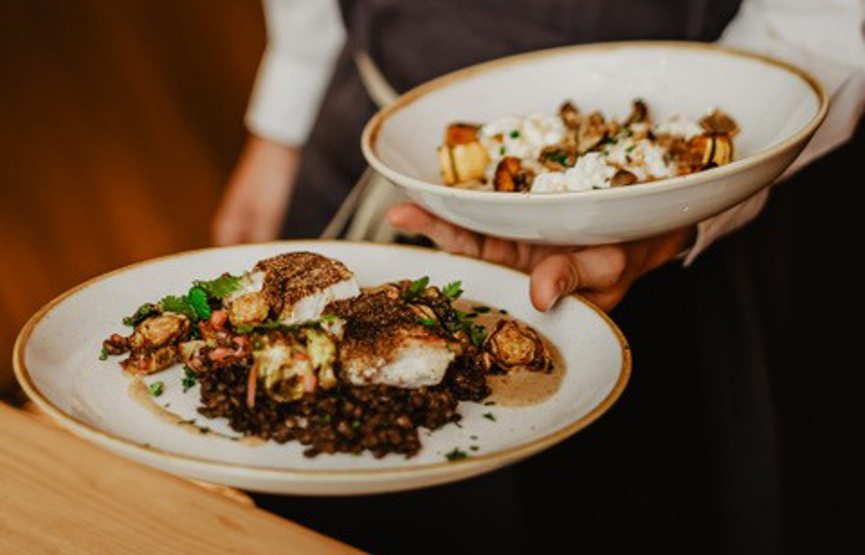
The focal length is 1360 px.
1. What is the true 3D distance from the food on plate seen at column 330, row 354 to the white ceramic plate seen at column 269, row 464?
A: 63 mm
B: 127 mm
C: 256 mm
A
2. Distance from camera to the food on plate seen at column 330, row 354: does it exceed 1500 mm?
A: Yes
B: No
B
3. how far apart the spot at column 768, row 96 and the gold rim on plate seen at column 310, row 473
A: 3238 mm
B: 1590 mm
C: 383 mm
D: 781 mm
C
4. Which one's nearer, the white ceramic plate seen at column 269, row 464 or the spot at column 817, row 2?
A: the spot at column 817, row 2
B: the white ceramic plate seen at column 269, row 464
B
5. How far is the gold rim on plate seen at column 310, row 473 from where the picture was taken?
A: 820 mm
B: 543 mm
B
